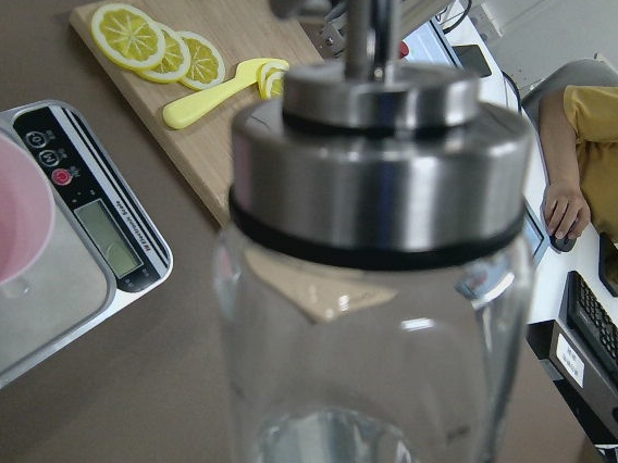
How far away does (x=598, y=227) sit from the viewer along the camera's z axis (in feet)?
4.103

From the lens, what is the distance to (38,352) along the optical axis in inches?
11.02

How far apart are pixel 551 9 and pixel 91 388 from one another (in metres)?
2.340

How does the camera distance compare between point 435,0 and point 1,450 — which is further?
point 435,0

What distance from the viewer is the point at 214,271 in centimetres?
41.0

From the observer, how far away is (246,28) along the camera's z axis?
498 millimetres

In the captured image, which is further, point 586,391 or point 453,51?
point 453,51

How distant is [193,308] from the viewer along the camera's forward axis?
15.28 inches

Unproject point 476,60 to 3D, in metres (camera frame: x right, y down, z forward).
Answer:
(0.361, -0.371, 1.087)

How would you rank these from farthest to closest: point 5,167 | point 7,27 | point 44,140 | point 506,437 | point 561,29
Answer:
1. point 561,29
2. point 506,437
3. point 7,27
4. point 44,140
5. point 5,167

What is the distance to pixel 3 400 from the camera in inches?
11.57

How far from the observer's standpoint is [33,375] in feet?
1.009

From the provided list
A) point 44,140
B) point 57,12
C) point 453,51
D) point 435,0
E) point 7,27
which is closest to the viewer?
point 44,140

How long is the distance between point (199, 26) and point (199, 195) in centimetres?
16.3

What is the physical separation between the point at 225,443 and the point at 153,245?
0.155 m

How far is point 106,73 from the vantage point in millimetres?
403

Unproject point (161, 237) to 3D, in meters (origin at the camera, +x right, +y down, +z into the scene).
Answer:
(-0.107, 0.004, 0.366)

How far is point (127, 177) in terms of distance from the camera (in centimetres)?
38.7

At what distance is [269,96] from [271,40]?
0.269ft

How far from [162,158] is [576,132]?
1.076 metres

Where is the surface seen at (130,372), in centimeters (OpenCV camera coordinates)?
(-12.3, 9.6, 34.4)

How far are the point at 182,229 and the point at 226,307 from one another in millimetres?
89

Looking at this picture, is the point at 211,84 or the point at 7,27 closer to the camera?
the point at 7,27
